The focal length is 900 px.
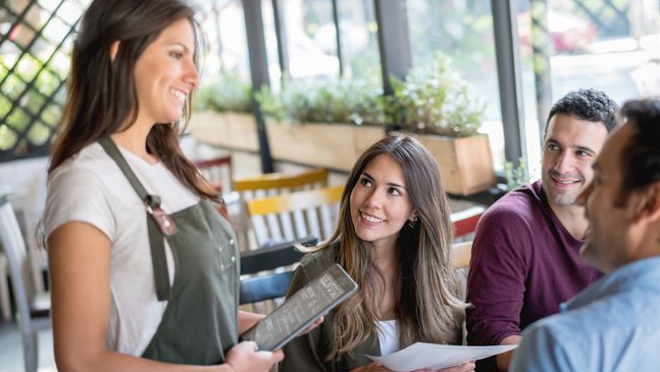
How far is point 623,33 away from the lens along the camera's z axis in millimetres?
3099

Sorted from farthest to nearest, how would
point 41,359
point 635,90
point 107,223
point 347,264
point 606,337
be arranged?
point 41,359
point 635,90
point 347,264
point 107,223
point 606,337

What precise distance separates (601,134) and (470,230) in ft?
2.49

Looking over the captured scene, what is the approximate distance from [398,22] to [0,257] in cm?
277

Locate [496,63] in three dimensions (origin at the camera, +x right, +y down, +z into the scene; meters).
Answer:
(0.62, -0.46, 3.35)

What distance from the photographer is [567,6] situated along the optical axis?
10.6 ft

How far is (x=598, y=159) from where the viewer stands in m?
1.02

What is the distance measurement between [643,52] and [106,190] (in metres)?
2.12

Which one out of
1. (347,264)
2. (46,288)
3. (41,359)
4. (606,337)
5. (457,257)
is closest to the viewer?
(606,337)

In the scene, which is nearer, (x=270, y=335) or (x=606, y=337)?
(x=606, y=337)

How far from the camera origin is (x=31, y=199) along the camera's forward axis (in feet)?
18.9

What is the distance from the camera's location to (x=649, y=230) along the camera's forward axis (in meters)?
0.96

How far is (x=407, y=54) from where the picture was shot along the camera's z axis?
4.01 metres

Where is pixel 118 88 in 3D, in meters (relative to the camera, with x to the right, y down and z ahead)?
(-0.29, -0.14, 1.25)

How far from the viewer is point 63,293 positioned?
3.82 ft

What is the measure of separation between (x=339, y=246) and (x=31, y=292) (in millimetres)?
3468

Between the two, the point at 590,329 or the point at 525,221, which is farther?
the point at 525,221

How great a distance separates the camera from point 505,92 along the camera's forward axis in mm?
3305

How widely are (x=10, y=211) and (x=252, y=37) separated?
2.50m

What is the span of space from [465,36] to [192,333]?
2.69m

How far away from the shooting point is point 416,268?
1.88 metres

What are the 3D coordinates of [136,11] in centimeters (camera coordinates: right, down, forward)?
(-27, -24, 125)

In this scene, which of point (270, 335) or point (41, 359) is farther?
point (41, 359)
